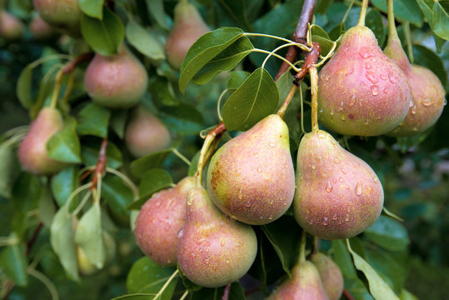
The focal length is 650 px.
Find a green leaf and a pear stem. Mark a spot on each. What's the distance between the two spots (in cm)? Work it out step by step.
Green leaf: pixel (64, 242), depth ~ 66.8 cm
Pear stem: pixel (314, 97), depth ~ 44.0 cm
Difference across the image ~ 26.0 cm
Depth difference = 66.8 - 44.0 = 22.8 cm
Total distance = sqrt(difference across the image**2 + depth difference**2) = sqrt(26.0**2 + 22.8**2) = 34.6 cm
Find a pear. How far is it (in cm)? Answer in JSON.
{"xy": [419, 91], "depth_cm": 50.4}
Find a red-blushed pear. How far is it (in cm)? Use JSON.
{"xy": [361, 87], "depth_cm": 43.9}
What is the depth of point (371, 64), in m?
0.448
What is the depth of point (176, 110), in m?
0.774
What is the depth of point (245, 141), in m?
0.446
